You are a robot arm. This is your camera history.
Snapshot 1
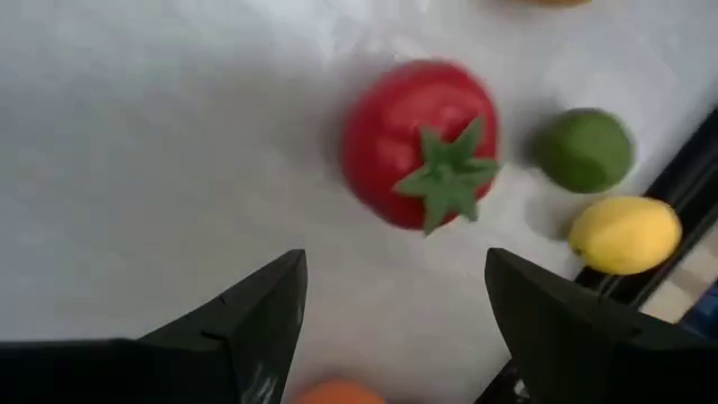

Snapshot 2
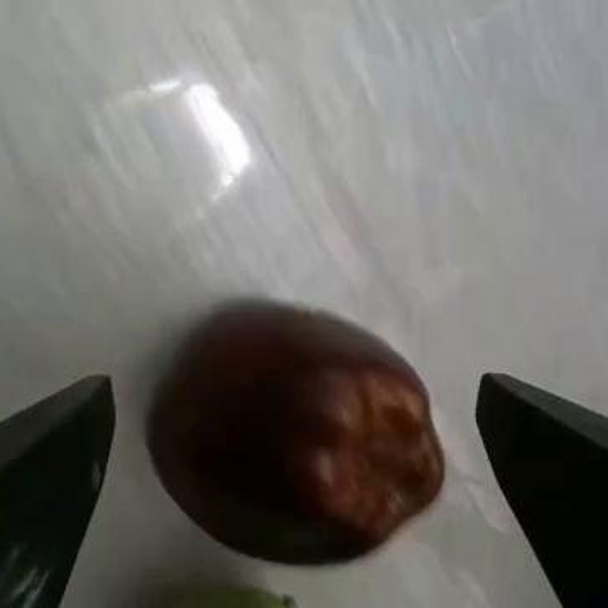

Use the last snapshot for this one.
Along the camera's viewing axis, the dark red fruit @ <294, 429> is 13.2 centimetres out.
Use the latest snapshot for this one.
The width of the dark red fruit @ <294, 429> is 8.8 centimetres.
